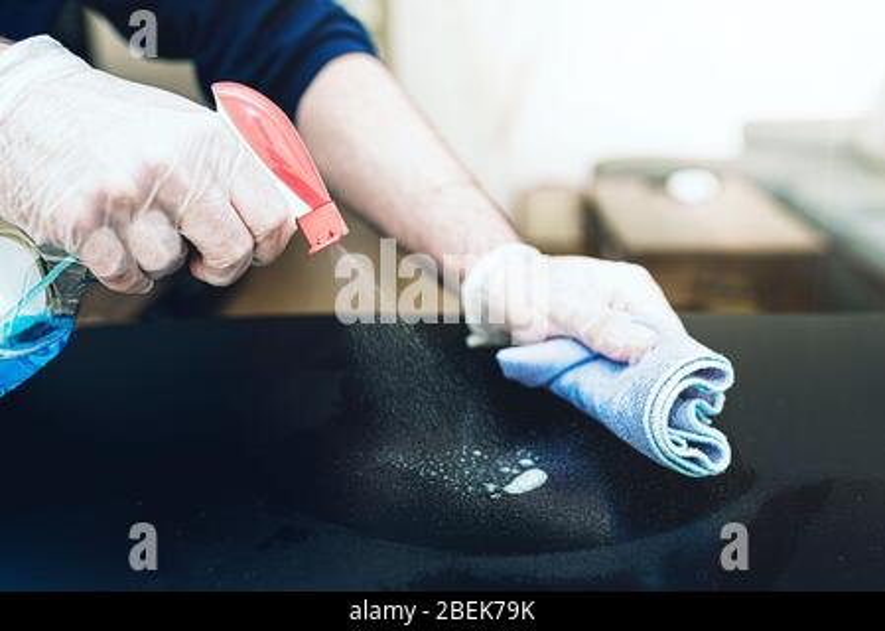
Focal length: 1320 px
(1) Which has the larger depth value, the white latex glove seen at <566, 302> or point <79, 491>? Answer in a sentence.
Solution: It's the white latex glove seen at <566, 302>.
(2) If you measured straight from point <60, 399> to the red spray nozzle seen at <282, 160> with a ruler, what would you get? In metres, please. Tell me briefly.
Solution: approx 0.258 meters
(3) Find the depth of the folded blue cloth seen at <641, 395>. In metres, please. Tell me briefly.
Solution: Roughly 0.788 meters.
(4) If you stretched a string from the folded blue cloth seen at <641, 395> straight to the white latex glove seen at <566, 302>, how long would it be? In metres, please. Answer in a sentence.
Solution: They're about 0.132 meters apart.
(5) In this picture, how far from the camera is the red spray nozzle? In metres, please. Tell me briefly.
Solution: Maybe 0.780 meters.
(6) Which one is closer to the lens, point <60, 399> or point <655, 415>, in this image? Answer in a sentence.
Solution: Point <655, 415> is in front.
